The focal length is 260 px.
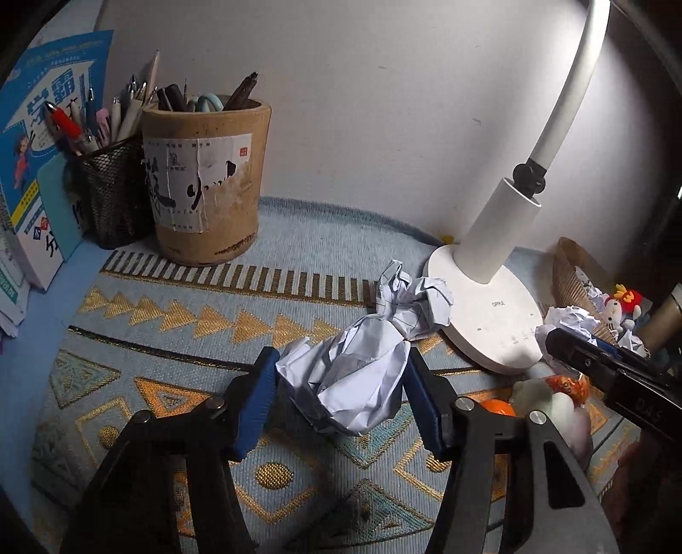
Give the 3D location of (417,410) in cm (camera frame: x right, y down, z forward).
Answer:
(2.9, 4.6, 8.5)

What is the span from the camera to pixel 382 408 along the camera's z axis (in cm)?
9.5

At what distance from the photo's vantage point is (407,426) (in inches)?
5.69

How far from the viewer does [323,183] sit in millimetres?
249

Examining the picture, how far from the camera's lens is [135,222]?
18.4cm

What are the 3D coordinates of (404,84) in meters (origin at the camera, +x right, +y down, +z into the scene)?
(0.058, -0.176, 0.176)

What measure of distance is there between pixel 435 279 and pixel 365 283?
0.205 feet

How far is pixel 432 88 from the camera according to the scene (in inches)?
6.99

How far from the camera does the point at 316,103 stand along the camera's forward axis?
0.620 ft

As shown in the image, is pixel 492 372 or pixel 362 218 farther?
pixel 362 218

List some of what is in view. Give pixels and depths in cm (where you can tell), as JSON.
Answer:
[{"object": "black mesh pen cup", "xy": [111, 188]}, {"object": "crumpled white paper ball", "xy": [350, 384], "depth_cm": 9.5}, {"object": "patterned mat", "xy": [171, 324], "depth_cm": 15.2}, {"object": "cardboard pen holder", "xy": [205, 183], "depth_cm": 14.3}]

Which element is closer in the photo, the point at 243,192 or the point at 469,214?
the point at 243,192

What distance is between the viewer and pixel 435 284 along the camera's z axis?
17.8cm

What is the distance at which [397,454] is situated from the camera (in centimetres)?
13.1

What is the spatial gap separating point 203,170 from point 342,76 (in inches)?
5.57

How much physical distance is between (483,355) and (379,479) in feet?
0.399

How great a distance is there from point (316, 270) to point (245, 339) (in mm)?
87
